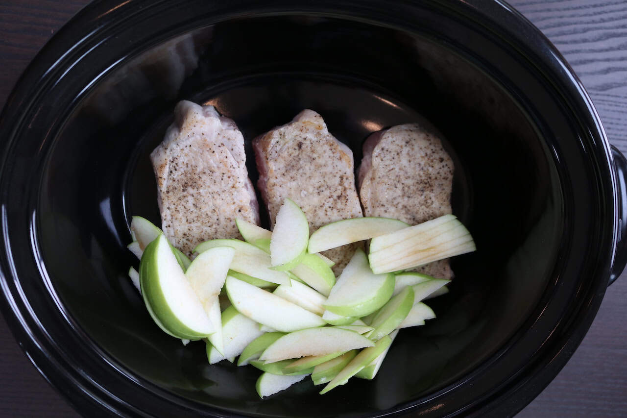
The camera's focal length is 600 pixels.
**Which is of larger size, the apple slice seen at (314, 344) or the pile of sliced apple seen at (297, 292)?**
the pile of sliced apple

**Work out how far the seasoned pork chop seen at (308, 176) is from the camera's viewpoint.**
40.3 cm

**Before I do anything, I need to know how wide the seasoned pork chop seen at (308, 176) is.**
6.7 cm

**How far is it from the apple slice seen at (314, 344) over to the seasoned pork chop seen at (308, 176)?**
11.1 cm

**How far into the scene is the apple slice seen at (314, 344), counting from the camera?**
36.6 cm

